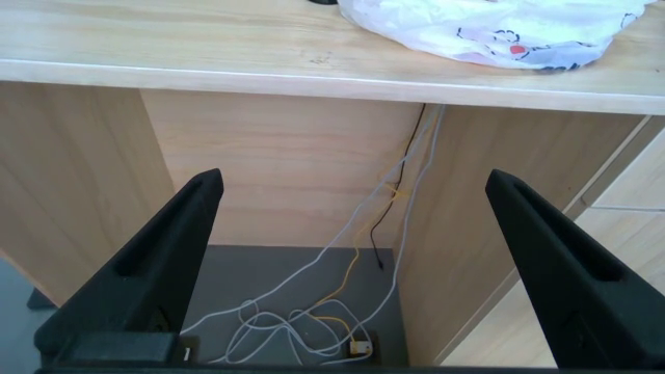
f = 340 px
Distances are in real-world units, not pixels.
range the spot at pixel (165, 187) to the spot at pixel (449, 91): 87 centimetres.
greater camera distance (the spot at pixel (381, 242), the spot at pixel (165, 187)): The spot at pixel (381, 242).
the spot at pixel (449, 91) depth estimate: 30 centimetres.
the spot at pixel (217, 279) camera depth: 114 centimetres.
